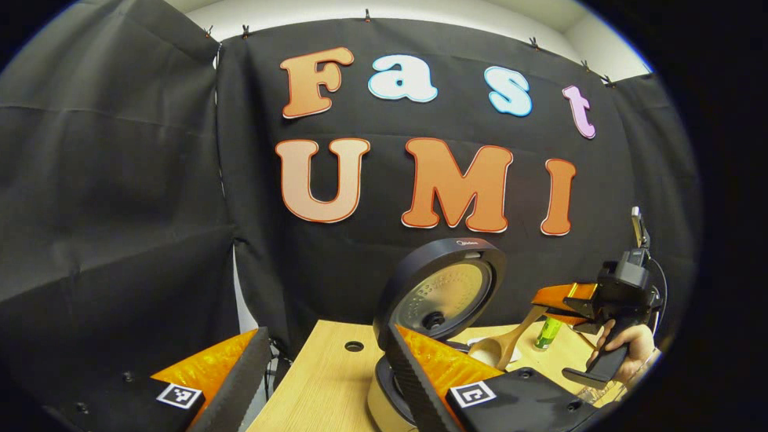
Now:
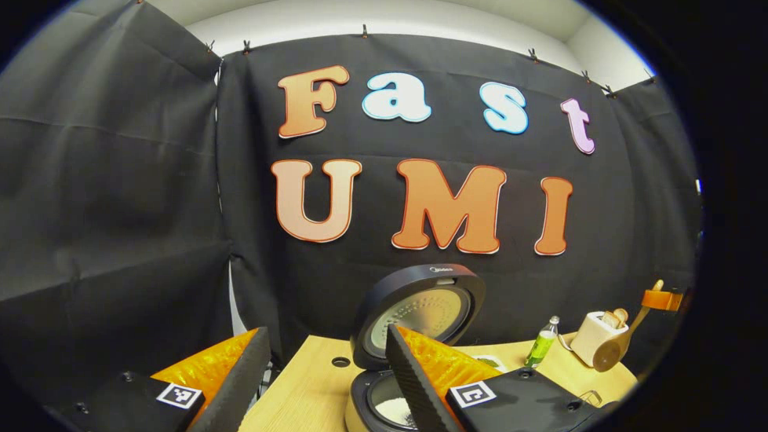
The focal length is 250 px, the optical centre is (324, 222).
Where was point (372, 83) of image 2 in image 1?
[377, 64]
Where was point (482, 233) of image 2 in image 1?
[490, 212]
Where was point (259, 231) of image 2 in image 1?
[263, 213]
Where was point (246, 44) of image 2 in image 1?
[245, 28]
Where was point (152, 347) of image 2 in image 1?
[156, 339]
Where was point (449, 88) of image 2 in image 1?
[454, 70]
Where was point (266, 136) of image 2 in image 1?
[269, 117]
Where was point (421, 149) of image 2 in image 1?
[429, 128]
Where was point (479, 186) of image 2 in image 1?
[487, 165]
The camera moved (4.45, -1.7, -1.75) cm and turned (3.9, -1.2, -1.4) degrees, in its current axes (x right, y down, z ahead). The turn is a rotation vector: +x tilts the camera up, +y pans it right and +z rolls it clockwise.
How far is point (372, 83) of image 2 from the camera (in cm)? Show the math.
Same point in image 1: (377, 64)
Lens distortion: too large to triangulate
Depth ~ 74.9 cm
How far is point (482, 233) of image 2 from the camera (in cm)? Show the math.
Same point in image 1: (490, 212)
Lens distortion: too large to triangulate
Depth ~ 68.5 cm
